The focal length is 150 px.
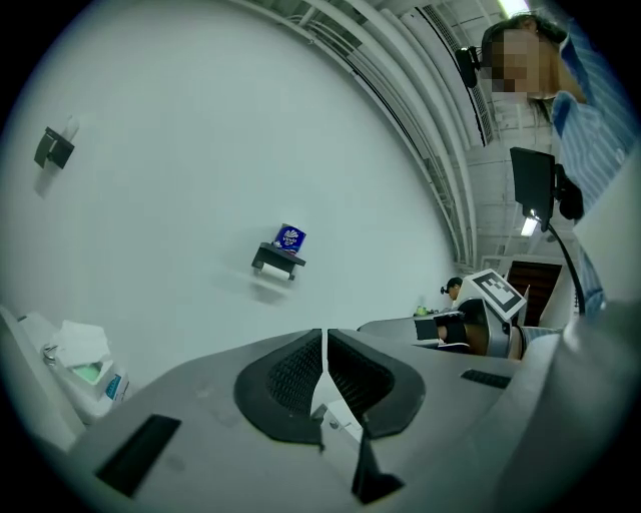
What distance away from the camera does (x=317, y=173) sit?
27.35 inches

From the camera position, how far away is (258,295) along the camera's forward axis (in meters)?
0.574

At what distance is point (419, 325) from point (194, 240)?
0.621 metres

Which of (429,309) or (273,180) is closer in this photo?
(273,180)

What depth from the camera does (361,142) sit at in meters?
0.871

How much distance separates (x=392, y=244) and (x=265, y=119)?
1.126m

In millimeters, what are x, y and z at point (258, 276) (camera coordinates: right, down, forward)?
(-254, 80, 571)

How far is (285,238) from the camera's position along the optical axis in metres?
0.532

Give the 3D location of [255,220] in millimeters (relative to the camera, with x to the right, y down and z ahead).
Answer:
(-260, -136, 551)

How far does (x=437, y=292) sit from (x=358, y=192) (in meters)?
2.312

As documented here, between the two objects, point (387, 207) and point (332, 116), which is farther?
point (387, 207)

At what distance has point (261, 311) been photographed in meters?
0.583

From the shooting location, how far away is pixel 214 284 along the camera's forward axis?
47.6cm

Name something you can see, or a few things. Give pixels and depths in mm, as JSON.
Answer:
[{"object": "blue-wrapped roll", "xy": [290, 238], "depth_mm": 536}, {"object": "holder", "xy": [278, 262], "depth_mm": 614}]

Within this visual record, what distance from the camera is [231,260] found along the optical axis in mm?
508

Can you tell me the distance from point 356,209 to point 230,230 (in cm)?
66.7

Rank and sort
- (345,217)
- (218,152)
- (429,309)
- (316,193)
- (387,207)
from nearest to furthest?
(218,152), (316,193), (345,217), (387,207), (429,309)

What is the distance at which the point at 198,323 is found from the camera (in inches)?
17.31
